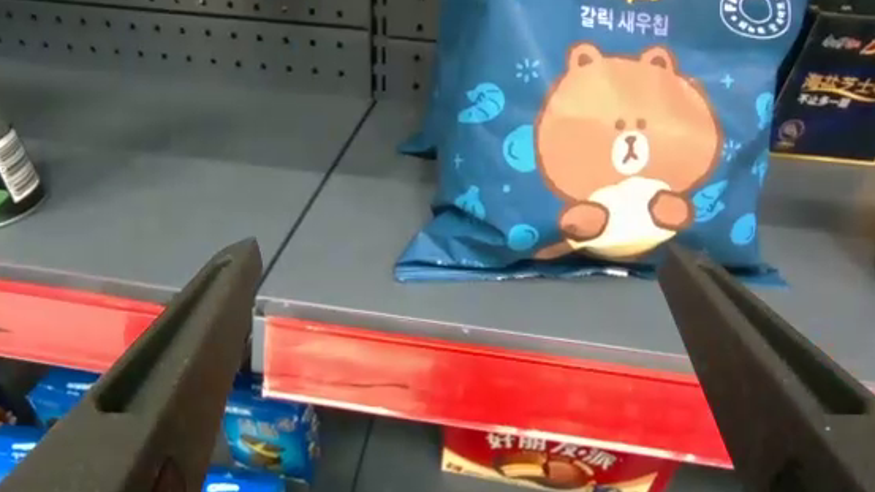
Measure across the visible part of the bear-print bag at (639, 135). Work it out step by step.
Real size ≈ 21.4 cm
Opposite edges: (418, 135), (768, 135)
Apparent size = 768 - 418 = 350 px
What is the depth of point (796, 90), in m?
0.366
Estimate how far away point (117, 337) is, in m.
0.254
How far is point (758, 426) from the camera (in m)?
0.085
